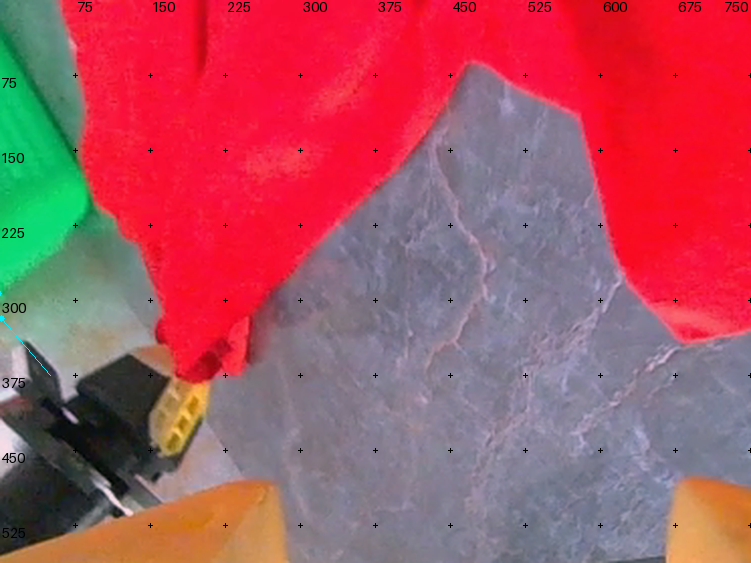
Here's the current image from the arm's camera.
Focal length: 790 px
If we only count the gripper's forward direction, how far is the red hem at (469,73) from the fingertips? 6.8 inches
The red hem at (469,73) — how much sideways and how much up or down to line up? left 0.1 inches, then up 0.2 inches
